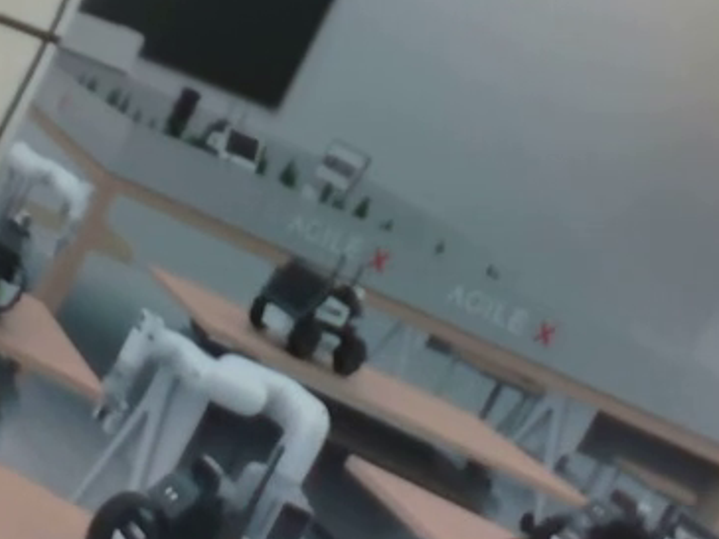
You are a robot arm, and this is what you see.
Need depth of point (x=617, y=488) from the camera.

22.1 cm

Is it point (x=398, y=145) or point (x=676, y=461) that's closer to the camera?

point (x=676, y=461)

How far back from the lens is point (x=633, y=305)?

23.1 cm

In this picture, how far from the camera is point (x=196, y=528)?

25.7 cm

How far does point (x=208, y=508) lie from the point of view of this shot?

25.7 cm

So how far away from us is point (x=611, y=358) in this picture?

22.8 cm

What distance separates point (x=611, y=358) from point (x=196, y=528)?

9.6 cm

